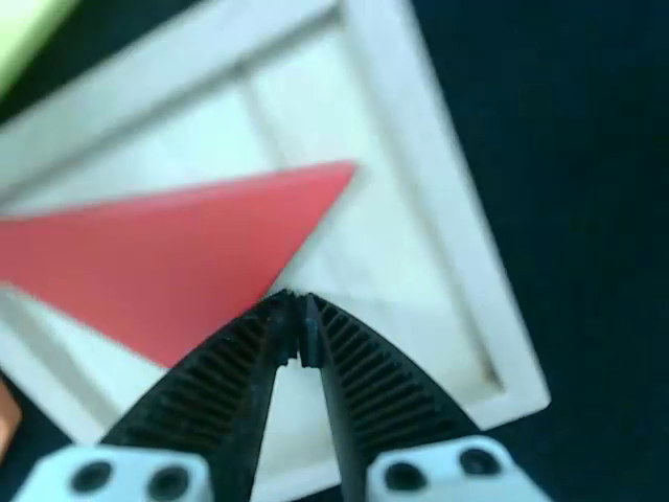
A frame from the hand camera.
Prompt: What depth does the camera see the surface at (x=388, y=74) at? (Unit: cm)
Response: Around 10.7 centimeters.

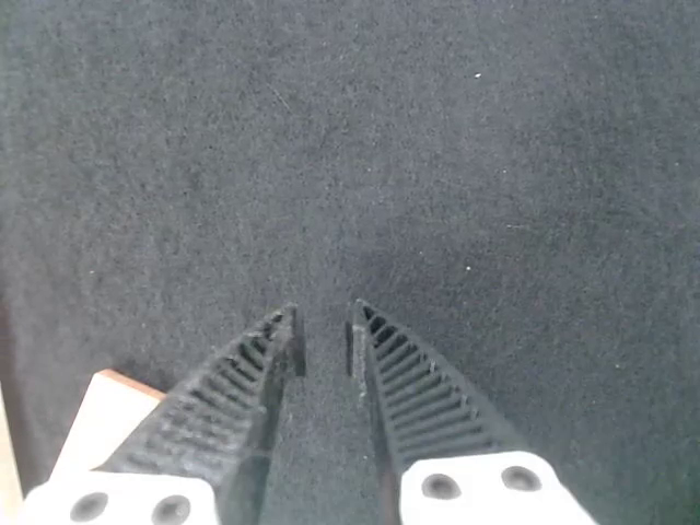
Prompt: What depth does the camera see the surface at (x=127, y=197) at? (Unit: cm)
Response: Around 15.9 centimeters.

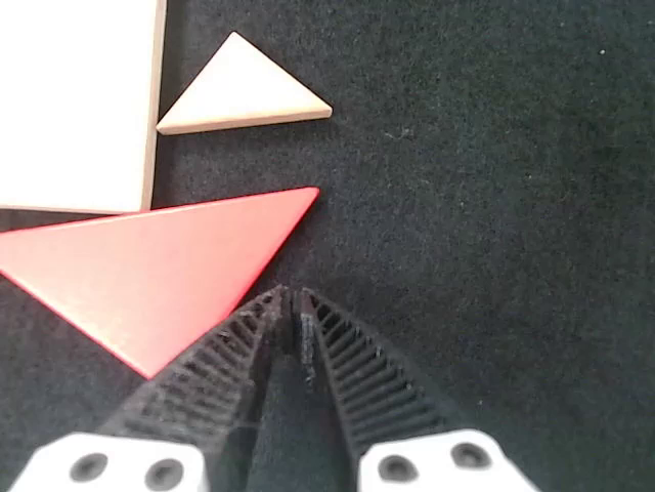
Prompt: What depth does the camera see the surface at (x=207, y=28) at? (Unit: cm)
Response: Around 14.2 centimeters.

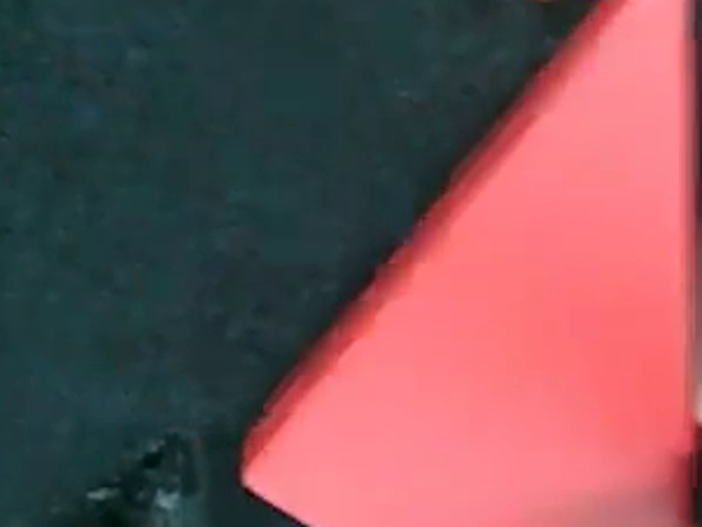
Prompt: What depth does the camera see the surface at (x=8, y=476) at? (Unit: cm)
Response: Around 12.6 centimeters.

